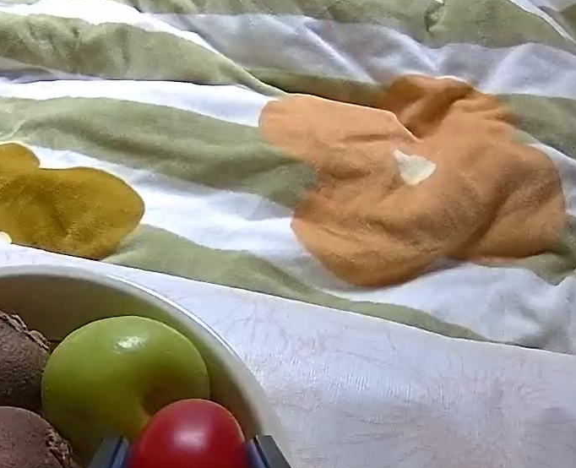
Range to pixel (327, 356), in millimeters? 247 mm
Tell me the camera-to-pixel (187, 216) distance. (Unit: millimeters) 508 mm
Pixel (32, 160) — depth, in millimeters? 561 mm
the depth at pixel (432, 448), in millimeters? 217 mm
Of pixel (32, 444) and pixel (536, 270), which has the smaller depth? pixel (32, 444)
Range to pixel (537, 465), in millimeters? 211 mm
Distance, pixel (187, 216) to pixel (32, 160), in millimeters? 177 mm
